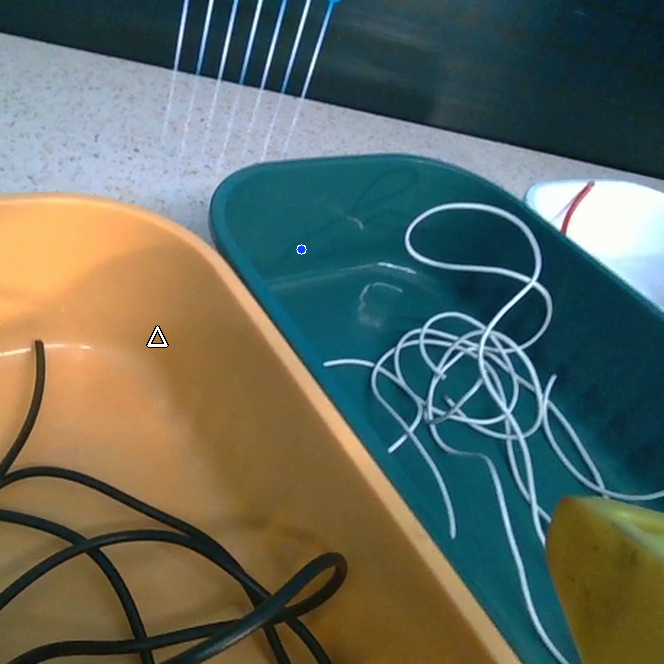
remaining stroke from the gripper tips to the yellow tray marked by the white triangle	12 centimetres
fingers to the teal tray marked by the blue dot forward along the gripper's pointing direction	19 centimetres
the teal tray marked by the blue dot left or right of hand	right
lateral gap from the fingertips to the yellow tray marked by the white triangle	4 centimetres to the left
